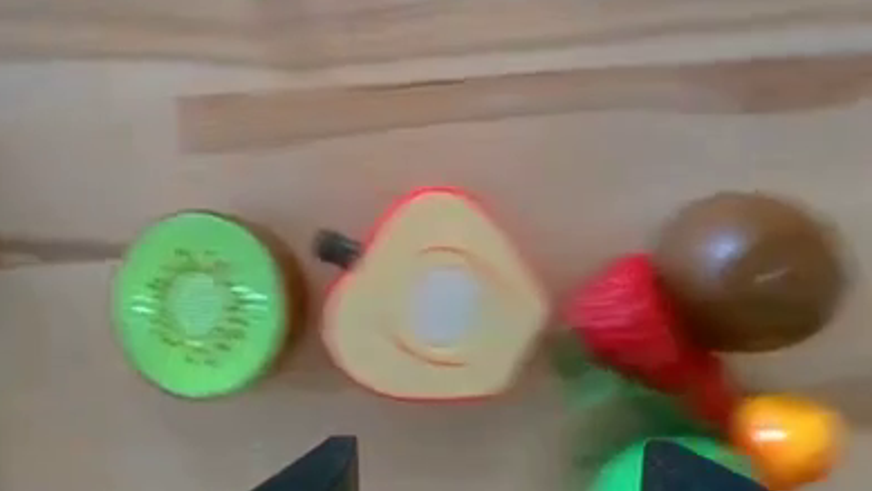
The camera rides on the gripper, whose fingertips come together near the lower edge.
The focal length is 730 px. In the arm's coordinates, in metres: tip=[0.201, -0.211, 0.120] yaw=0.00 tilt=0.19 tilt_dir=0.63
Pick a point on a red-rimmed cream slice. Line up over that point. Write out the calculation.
Red-rimmed cream slice: pixel (436, 308)
Spot straight below the gripper: (423, 340)
Offset right in the image ≈ 0.003 m
Offset up in the image ≈ 0.008 m
Image right, in the arm's axes = (cos(yaw), sin(yaw)) = (cos(0.00), sin(0.00)) = (1.000, 0.000)
Image up, in the arm's axes = (-sin(yaw), cos(yaw)) = (0.000, 1.000)
Move = offset right × image right + offset up × image up = 0.003 × (1.000, 0.000) + 0.008 × (0.000, 1.000) = (0.003, 0.008) m
Goal = tip + move = (0.201, -0.211) + (0.003, 0.008) = (0.204, -0.203) m
Distance to move = √(0.003² + 0.008²) = 0.009 m
Lined up to begin with (within 0.02 m)? 0.009 < 0.02, so yes
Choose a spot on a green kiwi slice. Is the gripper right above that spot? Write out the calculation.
Green kiwi slice: pixel (200, 281)
Spot straight below the gripper: (423, 340)
Offset right in the image ≈ -0.056 m
Offset up in the image ≈ 0.017 m
Image right, in the arm's axes = (cos(yaw), sin(yaw)) = (cos(0.00), sin(0.00)) = (1.000, 0.000)
Image up, in the arm's axes = (-sin(yaw), cos(yaw)) = (0.000, 1.000)
Move = offset right × image right + offset up × image up = -0.056 × (1.000, 0.000) + 0.017 × (0.000, 1.000) = (-0.056, 0.017) m
Goal = tip + move = (0.201, -0.211) + (-0.056, 0.017) = (0.145, -0.194) m
Distance to move = √((-0.056)² + 0.017²) = 0.059 m
Lined up (within 0.02 m)? 0.059 ≥ 0.02, so no
